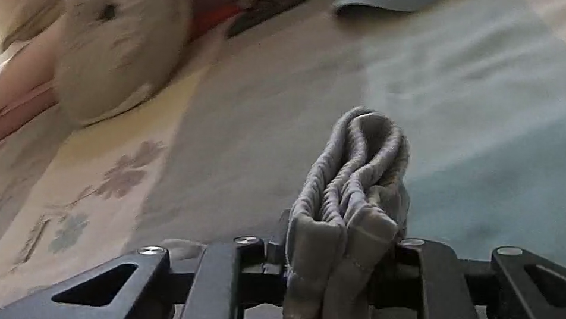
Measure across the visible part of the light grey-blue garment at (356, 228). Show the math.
True span ≈ 2.6 cm
Opposite edges: (289, 218), (400, 236)
Span in the image = √((400 − 289)² + (236 − 218)²) = 112 px
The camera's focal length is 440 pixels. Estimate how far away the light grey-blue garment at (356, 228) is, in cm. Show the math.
Depth = focal length × true span ÷ span in the image = 440 × 2.6 ÷ 112 = 10.2 cm
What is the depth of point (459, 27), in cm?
40.0
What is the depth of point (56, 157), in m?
0.668
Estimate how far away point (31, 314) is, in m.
0.056
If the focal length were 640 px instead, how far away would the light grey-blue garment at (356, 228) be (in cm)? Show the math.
Depth = focal length × true span ÷ span in the image = 640 × 2.6 ÷ 112 = 14.9 cm
